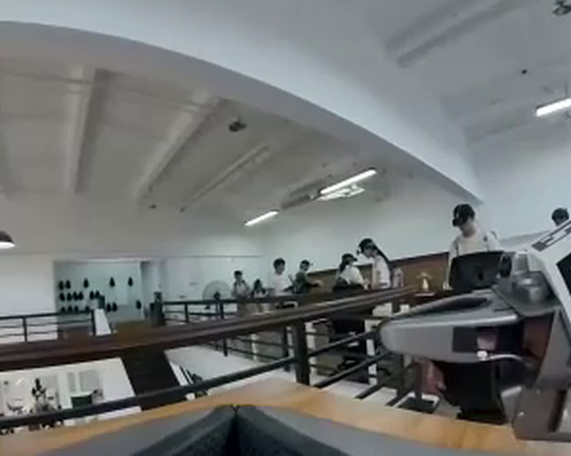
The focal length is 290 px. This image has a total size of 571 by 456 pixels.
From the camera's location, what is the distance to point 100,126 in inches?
150.47

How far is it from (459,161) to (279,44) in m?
3.473

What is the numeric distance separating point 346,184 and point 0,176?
6719 mm

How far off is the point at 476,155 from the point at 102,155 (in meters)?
6.841

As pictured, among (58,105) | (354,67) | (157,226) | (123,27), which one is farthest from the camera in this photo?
(157,226)

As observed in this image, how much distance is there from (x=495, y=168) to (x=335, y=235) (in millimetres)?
3508

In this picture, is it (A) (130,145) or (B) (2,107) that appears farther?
(A) (130,145)

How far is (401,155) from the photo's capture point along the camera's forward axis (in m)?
2.672

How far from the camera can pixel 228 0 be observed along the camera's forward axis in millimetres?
1534

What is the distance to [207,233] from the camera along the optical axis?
20.962 ft

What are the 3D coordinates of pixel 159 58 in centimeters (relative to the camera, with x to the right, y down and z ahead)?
(-54.2, -79.5, 115.6)

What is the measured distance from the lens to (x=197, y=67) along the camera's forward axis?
4.197 ft

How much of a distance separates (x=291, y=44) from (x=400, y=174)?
5021mm

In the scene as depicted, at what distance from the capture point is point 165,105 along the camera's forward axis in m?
3.795

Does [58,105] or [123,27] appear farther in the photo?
[58,105]

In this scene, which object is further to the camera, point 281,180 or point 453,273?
point 281,180

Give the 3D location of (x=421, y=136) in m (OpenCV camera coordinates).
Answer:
(1.489, -1.014, 3.078)

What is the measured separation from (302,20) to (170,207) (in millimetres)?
5209

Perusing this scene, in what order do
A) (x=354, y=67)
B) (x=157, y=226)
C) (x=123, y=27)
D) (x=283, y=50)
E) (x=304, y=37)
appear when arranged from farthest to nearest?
(x=157, y=226), (x=354, y=67), (x=304, y=37), (x=283, y=50), (x=123, y=27)

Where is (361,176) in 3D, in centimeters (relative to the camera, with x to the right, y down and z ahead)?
(143.1, -97.2, 543.8)

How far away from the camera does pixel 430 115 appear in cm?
364.2

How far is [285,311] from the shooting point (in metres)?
1.297

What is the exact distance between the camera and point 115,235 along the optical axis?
5.619 meters
